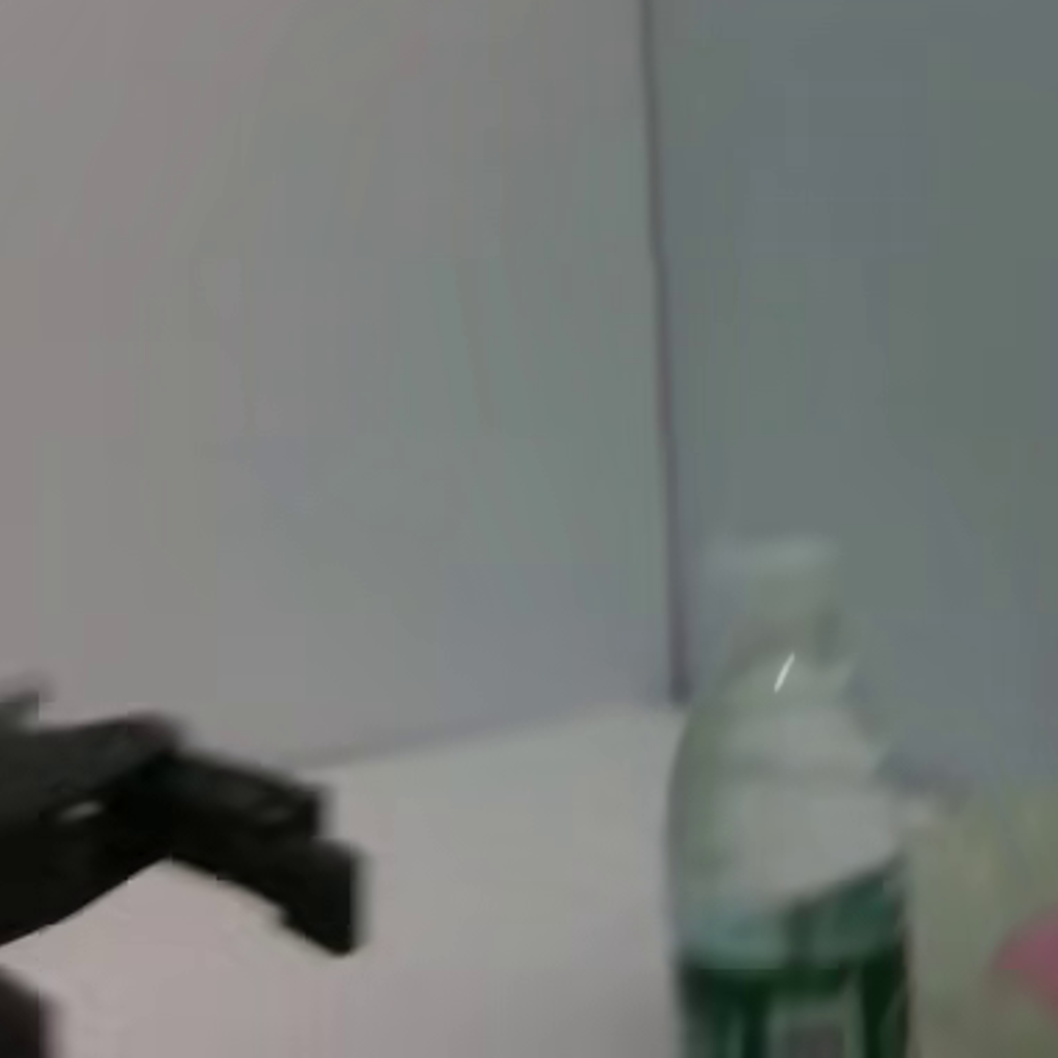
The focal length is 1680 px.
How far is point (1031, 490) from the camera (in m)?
0.707
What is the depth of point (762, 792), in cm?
39.8
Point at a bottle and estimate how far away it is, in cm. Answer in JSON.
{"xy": [784, 809], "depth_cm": 39.7}
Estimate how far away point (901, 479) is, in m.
0.785
